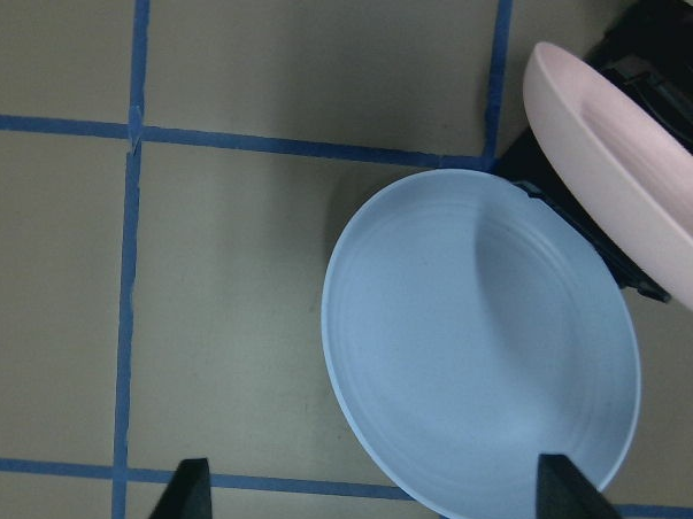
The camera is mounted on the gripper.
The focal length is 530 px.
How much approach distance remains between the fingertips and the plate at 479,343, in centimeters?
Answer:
The gripper's remaining advance to be level with the plate at 479,343 is 18.0 cm.
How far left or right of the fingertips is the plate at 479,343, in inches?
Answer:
The left/right displacement of the plate at 479,343 relative to the tool tip is 3.2 in right.
